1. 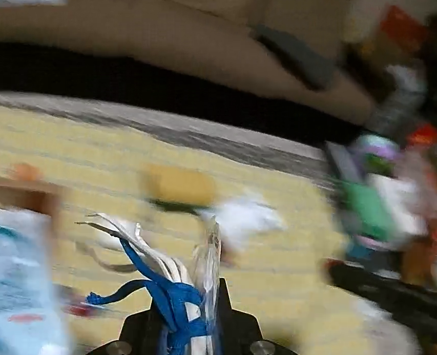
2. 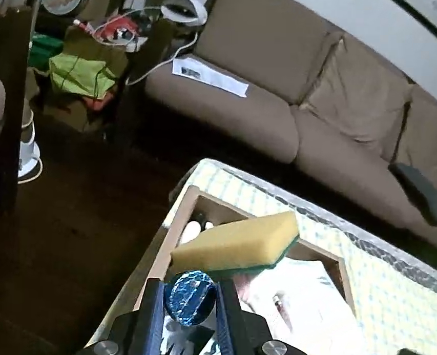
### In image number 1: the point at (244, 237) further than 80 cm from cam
nope

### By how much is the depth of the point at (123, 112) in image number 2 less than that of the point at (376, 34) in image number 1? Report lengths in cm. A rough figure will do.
77 cm

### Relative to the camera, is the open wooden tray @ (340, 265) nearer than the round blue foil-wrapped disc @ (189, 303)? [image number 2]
nope

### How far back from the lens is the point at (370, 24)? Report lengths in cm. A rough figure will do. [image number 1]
approx. 192 cm

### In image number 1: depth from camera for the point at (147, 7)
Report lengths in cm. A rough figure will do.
approx. 108 cm

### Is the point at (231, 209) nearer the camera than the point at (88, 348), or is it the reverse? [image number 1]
the point at (88, 348)

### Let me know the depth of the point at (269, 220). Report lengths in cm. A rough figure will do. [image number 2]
approx. 26 cm

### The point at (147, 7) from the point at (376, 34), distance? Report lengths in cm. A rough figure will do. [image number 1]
approx. 173 cm

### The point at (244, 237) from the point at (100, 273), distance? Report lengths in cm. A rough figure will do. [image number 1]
approx. 22 cm

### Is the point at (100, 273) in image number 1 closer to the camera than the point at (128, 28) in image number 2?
yep

